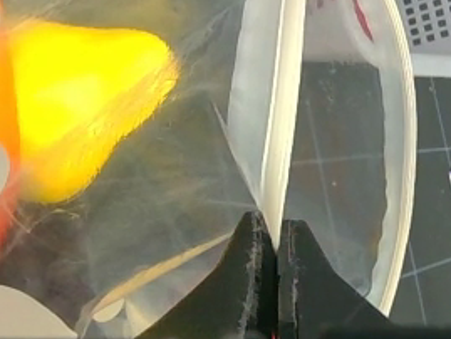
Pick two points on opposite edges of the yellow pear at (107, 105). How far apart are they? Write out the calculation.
Actual span ≈ 3.6 cm
Edge pixels: (17, 113), (163, 101)
Apparent span = √((163 − 17)² + (113 − 101)²) = 146 px
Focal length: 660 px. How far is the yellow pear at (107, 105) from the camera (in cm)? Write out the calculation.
Depth = focal length × actual span / apparent span = 660 × 3.6 / 146 = 16.3 cm
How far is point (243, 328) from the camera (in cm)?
8.5
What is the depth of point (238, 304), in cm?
9.3
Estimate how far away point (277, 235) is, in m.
0.129
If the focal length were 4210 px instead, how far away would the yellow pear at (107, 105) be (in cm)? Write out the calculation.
Depth = focal length × actual span / apparent span = 4210 × 3.6 / 146 = 103.8 cm
